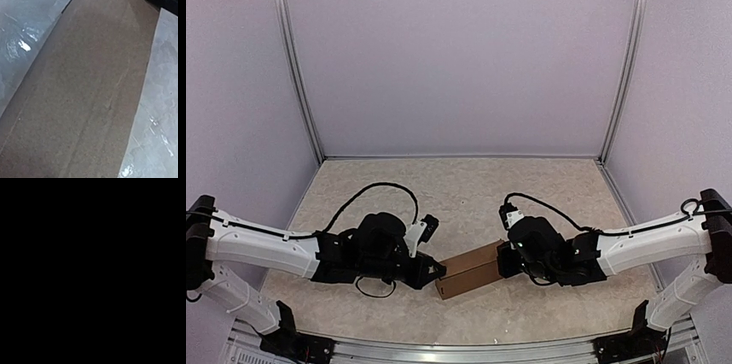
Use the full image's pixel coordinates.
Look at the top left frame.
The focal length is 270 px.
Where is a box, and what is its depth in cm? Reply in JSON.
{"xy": [77, 93], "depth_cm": 11.9}
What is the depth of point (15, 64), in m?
0.21
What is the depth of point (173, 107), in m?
0.28
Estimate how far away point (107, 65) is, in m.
0.13
